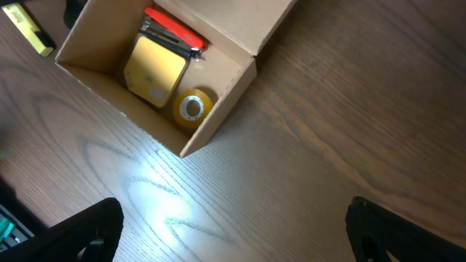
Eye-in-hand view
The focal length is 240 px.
<question>what sideways move puts the gripper in line with the box located at (x=237, y=22) (mm)? Count right as positive.</question>
<answer>+5</answer>
<question>Which direction along the image's vertical axis must the gripper shift to point at the box located at (x=237, y=22)?</question>
<answer>up</answer>
<question>Would a move to the left bring the gripper in line with the tape roll located at (x=193, y=95)?</question>
<answer>yes</answer>
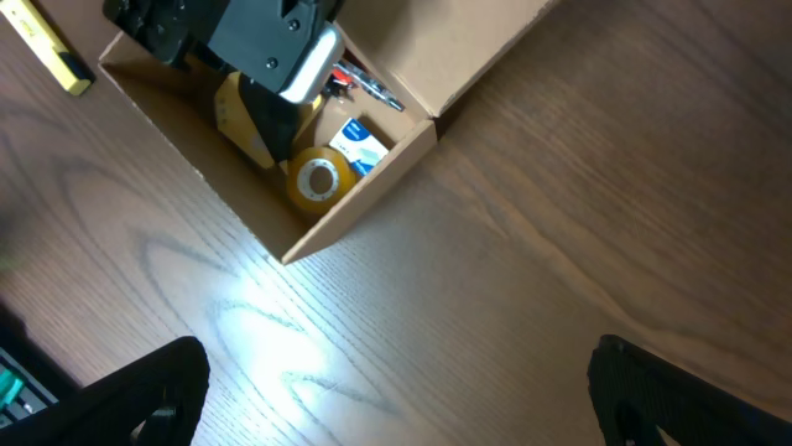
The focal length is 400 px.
<question>what sideways move puts the gripper in line with the tape roll located at (x=317, y=159) (mm)? Positive means right.</question>
<answer>-63</answer>
<question>Which direction along the image's vertical axis must the gripper shift to point at the yellow highlighter located at (x=62, y=66)?</question>
<answer>up</answer>
<question>Would a move to the left bring the gripper in line with the yellow highlighter located at (x=62, y=66)?</question>
<answer>yes</answer>
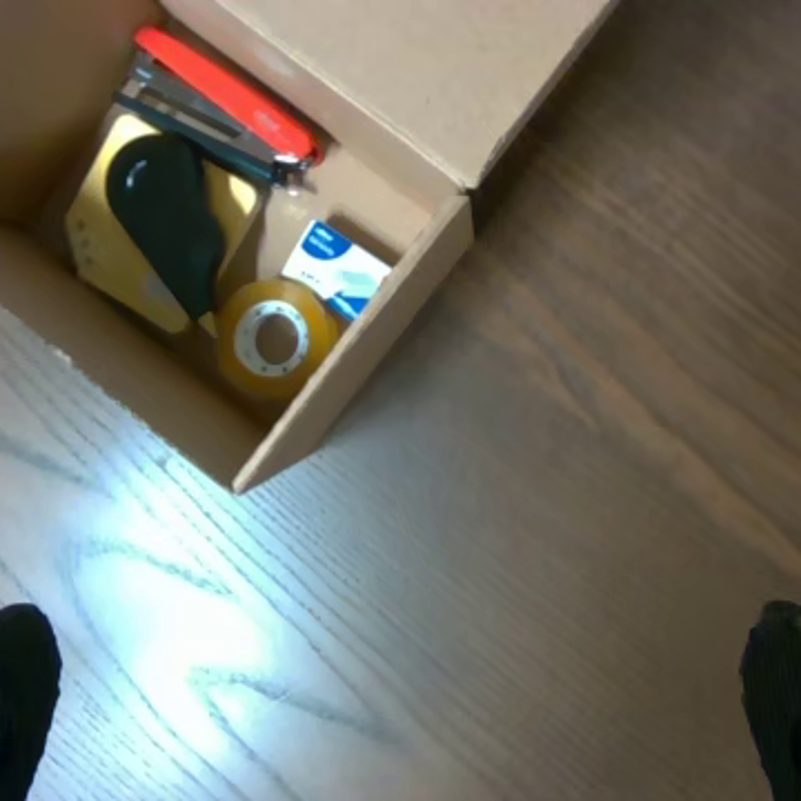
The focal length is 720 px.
<question>what sideways move puts the gripper in line with the flap lid located at (x=448, y=65) (mm)? Positive means right.</question>
<answer>+18</answer>
<question>Which direction along the image's vertical axis must the gripper shift to point at the flap lid located at (x=448, y=65)?</question>
<answer>up</answer>
<question>Would a move to the left bring the gripper in line with the tape roll located at (x=279, y=303)?</question>
<answer>yes</answer>
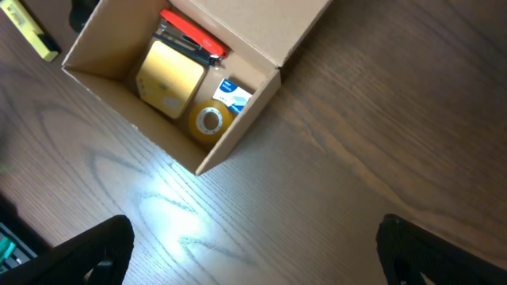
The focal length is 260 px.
<question>what sideways move puts the gripper in line with the yellow highlighter located at (x=41, y=42) (mm)? Count right as positive.</question>
<answer>-304</answer>
<question>Which direction along the image's vertical axis must the gripper shift to point at the flap lid located at (x=272, y=23)?</question>
<answer>up</answer>
<question>Would a move to the left bring the gripper in line with the tape roll located at (x=214, y=108)?</question>
<answer>yes</answer>
